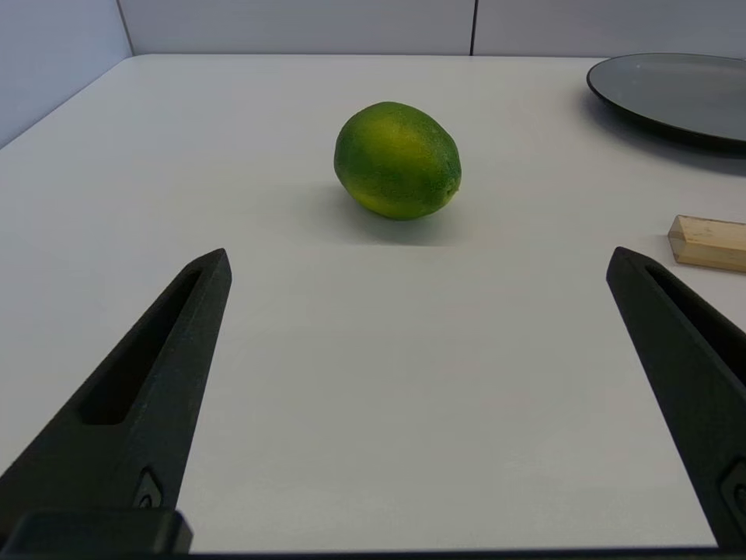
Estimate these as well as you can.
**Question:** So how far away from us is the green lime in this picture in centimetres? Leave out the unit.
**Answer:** 28.3

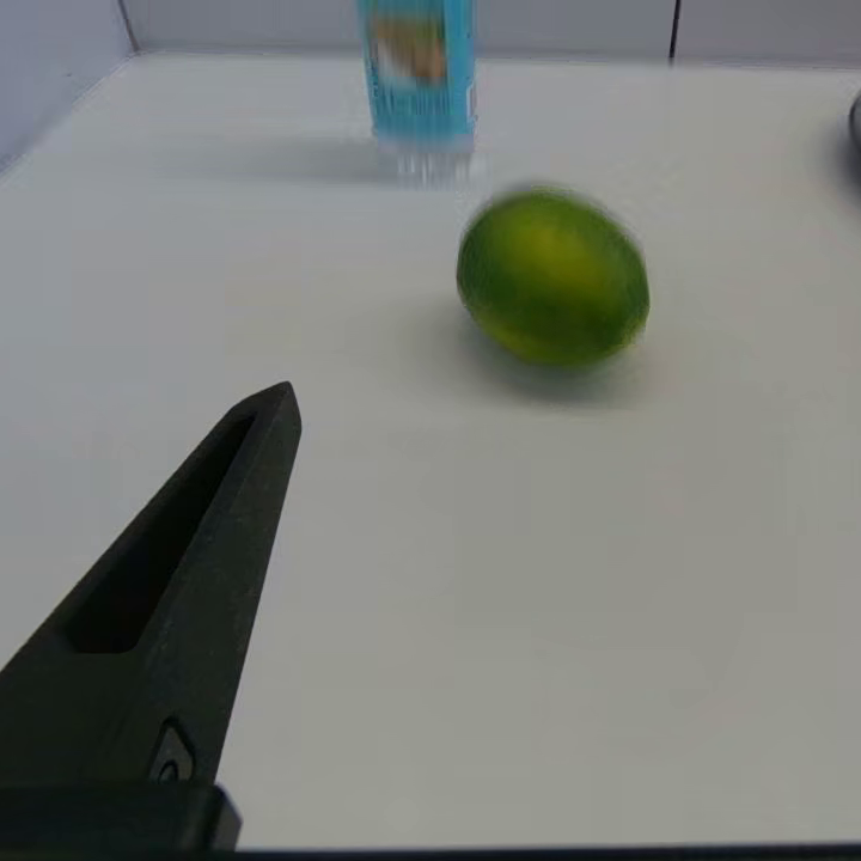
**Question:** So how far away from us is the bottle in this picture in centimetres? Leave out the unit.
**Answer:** 41.4

